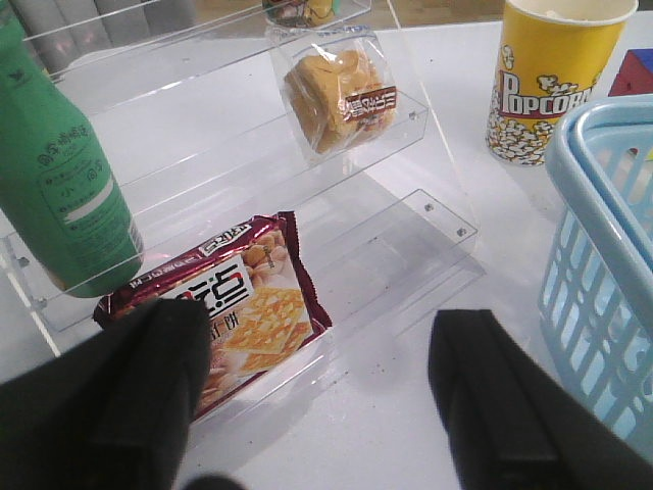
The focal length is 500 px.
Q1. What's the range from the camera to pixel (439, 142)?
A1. 62.1 centimetres

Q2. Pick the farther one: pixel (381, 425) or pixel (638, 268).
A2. pixel (381, 425)

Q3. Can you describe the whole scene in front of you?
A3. A clear plastic rack with several tiers stands on a pale surface, holding a green cylindrical container, a dark red snack packet and a clear-wrapped snack. A yellow cup with red and white patterning is behind it, and part of a light blue basket or bin is on the right. Two dark, blurry shapes stick up from the bottom edge, and they are probably your gripper's fingers.

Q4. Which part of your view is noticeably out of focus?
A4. The dark shapes along the bottom edge, close to the camera, are blurry.

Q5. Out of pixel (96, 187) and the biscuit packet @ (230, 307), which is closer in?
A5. pixel (96, 187)

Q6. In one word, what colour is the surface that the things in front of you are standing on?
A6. White

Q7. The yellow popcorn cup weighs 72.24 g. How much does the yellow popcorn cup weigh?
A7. The yellow popcorn cup weighs 72.24 g.

